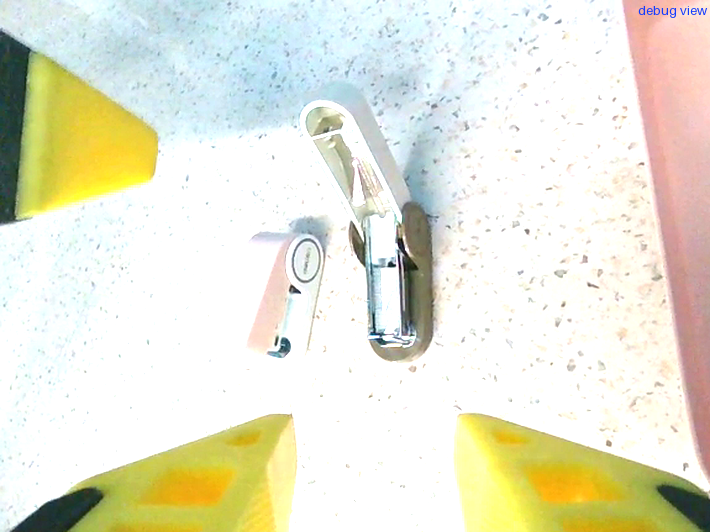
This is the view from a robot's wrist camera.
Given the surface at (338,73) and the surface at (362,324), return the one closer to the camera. the surface at (362,324)
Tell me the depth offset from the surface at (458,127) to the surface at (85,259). 13.8 cm
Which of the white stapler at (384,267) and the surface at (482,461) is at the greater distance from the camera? the white stapler at (384,267)
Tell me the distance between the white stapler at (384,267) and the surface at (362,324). 3.5 cm
